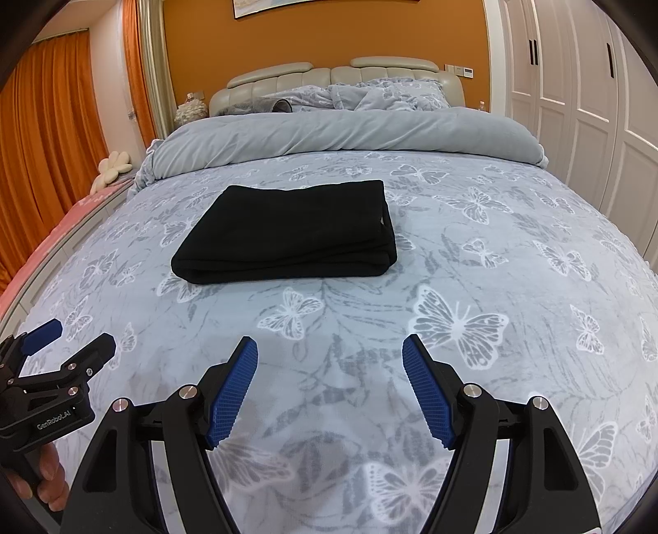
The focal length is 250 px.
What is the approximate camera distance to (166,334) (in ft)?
0.89

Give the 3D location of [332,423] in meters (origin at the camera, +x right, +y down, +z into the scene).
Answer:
(0.002, 0.121, 0.185)

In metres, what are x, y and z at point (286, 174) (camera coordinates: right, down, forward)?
(-0.125, -0.283, 0.665)

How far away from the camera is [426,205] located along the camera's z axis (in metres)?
0.44

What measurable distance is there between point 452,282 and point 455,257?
0.174 ft

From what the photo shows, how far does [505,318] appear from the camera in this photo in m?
0.24

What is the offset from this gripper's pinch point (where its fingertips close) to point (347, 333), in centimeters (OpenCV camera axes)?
(1.6, 2.1, 12.4)

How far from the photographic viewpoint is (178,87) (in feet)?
5.06

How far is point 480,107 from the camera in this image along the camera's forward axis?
149.1 centimetres

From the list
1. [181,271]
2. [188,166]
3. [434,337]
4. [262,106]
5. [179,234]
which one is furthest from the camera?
[262,106]

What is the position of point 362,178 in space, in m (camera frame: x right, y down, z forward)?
(0.076, -0.232, 0.572)

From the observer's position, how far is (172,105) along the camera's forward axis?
1.60 m

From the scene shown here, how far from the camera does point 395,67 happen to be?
1.28 meters

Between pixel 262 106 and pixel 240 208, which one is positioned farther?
pixel 262 106

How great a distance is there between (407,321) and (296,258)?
14.7 centimetres

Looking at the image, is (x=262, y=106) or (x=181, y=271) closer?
(x=181, y=271)

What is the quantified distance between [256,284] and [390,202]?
0.965 ft

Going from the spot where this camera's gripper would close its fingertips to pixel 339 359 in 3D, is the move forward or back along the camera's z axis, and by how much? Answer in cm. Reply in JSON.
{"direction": "forward", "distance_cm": 10.3}

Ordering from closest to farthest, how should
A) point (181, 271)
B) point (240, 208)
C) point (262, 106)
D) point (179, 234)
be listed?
point (181, 271) < point (240, 208) < point (179, 234) < point (262, 106)

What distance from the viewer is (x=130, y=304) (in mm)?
317

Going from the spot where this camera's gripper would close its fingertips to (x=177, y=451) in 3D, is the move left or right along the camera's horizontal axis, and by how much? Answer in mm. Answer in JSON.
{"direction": "left", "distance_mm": 41}

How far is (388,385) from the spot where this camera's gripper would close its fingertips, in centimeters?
10.8

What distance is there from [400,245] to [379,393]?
221mm

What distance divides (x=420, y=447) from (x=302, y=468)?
0.09 m

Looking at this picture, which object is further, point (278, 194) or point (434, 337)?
point (278, 194)

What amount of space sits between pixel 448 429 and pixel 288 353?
19.9cm

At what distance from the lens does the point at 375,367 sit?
221mm
